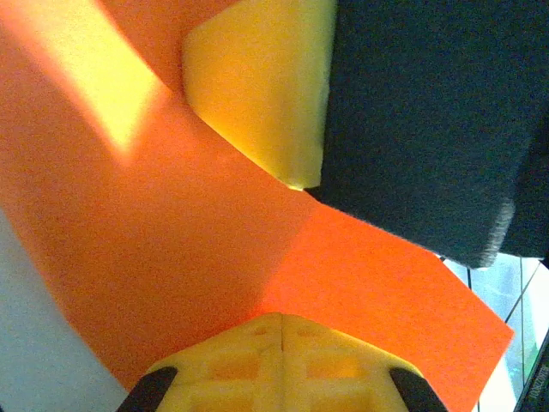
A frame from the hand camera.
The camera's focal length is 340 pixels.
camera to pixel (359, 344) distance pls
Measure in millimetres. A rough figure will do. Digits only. 73
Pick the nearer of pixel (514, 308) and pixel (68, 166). pixel (68, 166)
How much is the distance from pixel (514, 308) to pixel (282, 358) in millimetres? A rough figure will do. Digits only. 280
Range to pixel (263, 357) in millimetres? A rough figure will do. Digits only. 68
